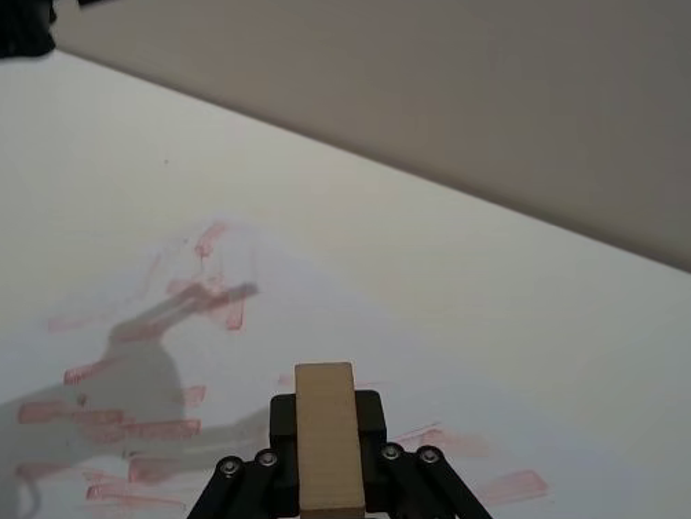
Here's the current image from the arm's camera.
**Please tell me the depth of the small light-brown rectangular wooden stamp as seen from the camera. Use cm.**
14.1 centimetres

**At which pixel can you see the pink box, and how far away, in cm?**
not visible

